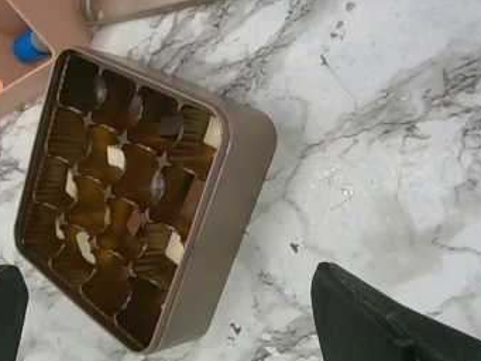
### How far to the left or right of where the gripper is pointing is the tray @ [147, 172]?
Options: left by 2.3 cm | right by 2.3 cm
left by 2.3 cm

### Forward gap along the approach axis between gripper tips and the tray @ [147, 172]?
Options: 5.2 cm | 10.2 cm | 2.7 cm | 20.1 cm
20.1 cm

